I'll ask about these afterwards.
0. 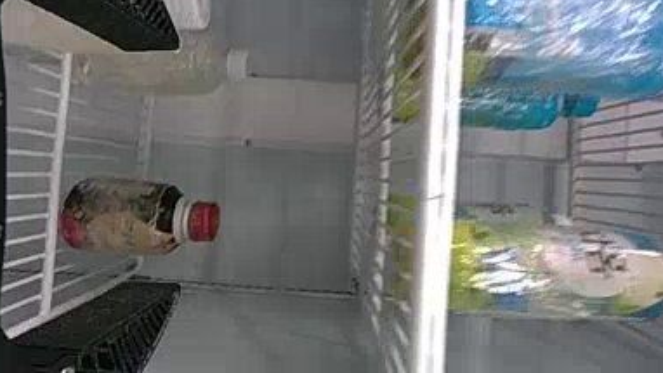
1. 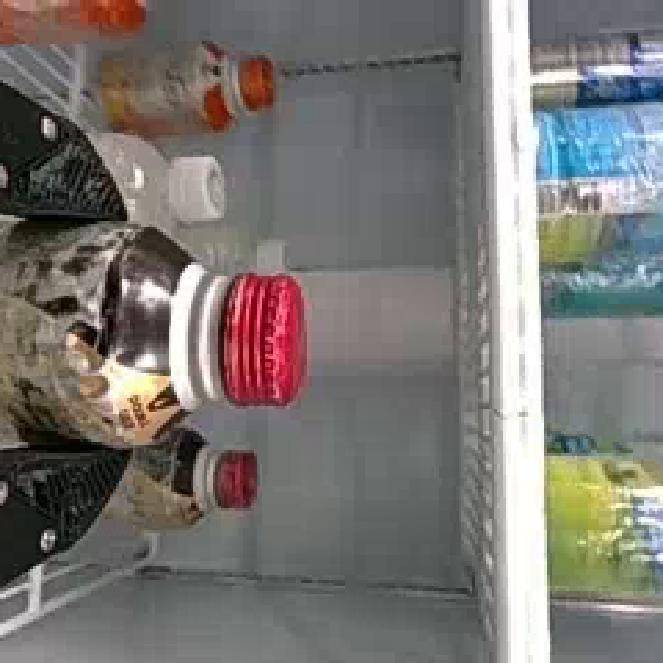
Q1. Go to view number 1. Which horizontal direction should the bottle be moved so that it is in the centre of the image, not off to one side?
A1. Right

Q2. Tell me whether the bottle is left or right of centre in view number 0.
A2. Left

